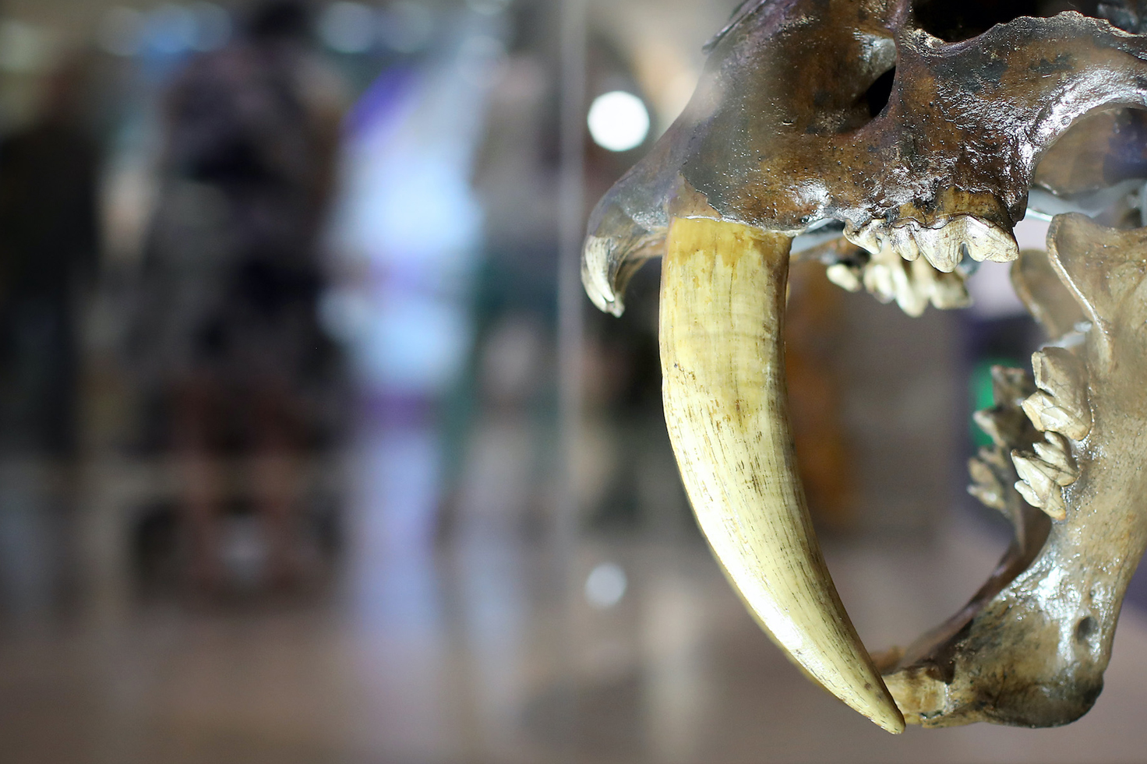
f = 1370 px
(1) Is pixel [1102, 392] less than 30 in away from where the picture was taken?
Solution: Yes.
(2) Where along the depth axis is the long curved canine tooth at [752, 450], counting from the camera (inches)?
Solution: 16.1 in.
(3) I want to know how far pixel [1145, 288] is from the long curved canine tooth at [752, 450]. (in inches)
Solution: 5.6 in.
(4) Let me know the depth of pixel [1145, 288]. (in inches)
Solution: 17.5 in.
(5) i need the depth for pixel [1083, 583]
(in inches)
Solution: 18.0 in.
